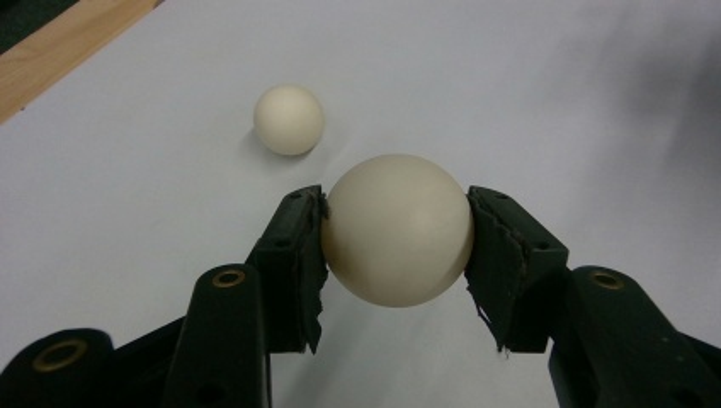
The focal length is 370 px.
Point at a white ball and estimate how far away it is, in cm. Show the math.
Location: (289, 121)
Opposite edges: (254, 119), (323, 119)
Span in the image = 323 - 254 = 69 px
True span ~ 3.8 cm
Distance from the camera = focal length * true span / span in the image = 370 * 3.8 / 69 = 20.4 cm
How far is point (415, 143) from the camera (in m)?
0.227
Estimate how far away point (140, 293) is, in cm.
19.1
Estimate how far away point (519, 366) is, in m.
0.171
